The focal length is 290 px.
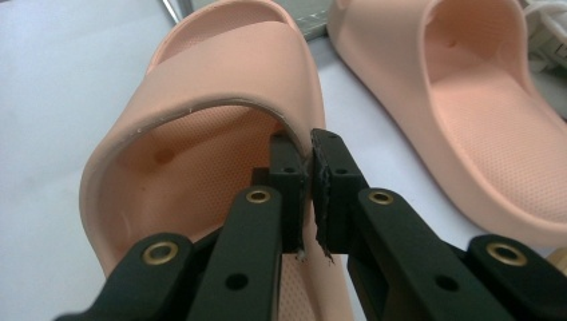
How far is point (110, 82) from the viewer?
0.862 feet

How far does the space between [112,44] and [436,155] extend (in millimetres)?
314

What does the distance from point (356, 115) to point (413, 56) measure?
0.062 metres

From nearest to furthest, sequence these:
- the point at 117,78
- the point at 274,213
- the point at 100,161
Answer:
the point at 274,213
the point at 100,161
the point at 117,78

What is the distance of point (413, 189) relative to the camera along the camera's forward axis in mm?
197

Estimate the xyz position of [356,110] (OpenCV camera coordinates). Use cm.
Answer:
(5.9, -4.1, 23.6)

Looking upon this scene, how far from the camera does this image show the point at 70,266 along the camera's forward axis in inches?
6.89

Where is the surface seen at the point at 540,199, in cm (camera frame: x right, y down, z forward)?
(13.9, 2.1, 15.5)

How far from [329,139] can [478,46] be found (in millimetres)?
196

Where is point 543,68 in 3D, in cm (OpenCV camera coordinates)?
(20.3, -7.2, 22.6)

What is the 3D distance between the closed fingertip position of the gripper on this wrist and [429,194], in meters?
0.131

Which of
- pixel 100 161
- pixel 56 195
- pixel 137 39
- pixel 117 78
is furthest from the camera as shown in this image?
pixel 137 39

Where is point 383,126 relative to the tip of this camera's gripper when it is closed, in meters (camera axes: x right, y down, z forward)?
(0.073, -0.022, 0.119)

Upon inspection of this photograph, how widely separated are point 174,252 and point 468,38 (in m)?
0.262

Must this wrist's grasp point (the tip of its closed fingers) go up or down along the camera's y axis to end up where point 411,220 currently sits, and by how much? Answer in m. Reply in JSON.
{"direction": "down", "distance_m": 0.019}

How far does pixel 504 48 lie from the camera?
20.6cm

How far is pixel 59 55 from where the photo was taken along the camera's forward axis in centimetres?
28.7

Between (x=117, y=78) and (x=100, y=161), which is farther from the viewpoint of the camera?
(x=117, y=78)

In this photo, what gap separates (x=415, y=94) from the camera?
0.194 metres

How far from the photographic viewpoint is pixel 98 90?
25.7 cm

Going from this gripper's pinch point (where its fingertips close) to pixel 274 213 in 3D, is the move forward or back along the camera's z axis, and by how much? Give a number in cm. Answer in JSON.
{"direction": "back", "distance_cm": 3.7}

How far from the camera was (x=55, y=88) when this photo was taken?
0.261m

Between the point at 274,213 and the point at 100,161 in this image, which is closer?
the point at 274,213

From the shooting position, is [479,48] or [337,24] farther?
[337,24]

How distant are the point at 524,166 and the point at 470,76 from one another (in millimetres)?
80

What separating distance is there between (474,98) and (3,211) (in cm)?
33.2

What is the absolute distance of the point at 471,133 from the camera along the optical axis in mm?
181
